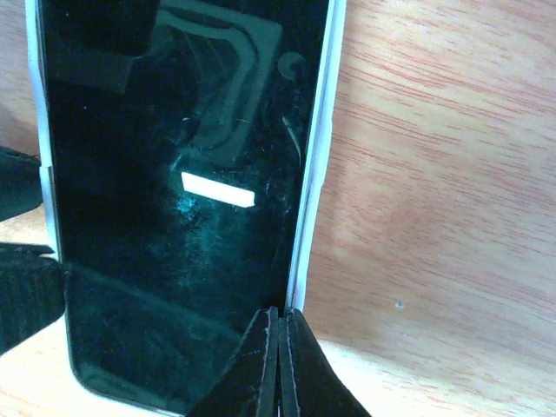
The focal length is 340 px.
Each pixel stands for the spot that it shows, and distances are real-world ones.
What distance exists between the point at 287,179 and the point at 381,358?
6.1 centimetres

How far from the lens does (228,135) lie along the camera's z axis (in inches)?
3.42

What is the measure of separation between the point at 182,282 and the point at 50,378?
79 mm

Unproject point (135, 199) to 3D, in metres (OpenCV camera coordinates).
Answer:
(-0.039, -0.002, 0.094)

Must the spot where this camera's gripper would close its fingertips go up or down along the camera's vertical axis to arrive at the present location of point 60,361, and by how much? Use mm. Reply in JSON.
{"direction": "down", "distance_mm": 24}

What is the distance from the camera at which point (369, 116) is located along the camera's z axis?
8.7 centimetres

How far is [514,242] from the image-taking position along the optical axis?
8.7 cm

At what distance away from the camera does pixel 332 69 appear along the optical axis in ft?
0.275

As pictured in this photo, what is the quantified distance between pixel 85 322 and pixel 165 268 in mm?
36

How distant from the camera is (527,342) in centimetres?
9.3

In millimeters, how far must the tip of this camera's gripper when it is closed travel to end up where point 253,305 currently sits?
9

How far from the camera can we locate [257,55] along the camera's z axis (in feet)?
0.270

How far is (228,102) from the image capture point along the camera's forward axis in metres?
0.085

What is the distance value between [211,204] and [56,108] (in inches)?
1.99

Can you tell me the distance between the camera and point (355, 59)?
8.4 cm

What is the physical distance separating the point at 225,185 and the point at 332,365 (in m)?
0.065

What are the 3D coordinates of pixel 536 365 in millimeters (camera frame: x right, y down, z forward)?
(72, 44, 94)

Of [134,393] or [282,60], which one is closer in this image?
[282,60]

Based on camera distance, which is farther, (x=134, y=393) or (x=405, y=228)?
(x=134, y=393)

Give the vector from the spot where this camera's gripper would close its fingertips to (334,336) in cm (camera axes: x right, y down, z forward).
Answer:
(1.7, 0.6, 0.8)

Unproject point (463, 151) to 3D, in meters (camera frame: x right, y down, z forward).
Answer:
(0.047, -0.014, 0.085)

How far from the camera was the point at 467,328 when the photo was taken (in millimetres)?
95

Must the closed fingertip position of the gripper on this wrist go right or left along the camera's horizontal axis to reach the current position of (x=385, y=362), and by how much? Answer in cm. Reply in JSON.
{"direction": "right", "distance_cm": 3.2}

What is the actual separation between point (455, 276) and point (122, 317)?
0.099m
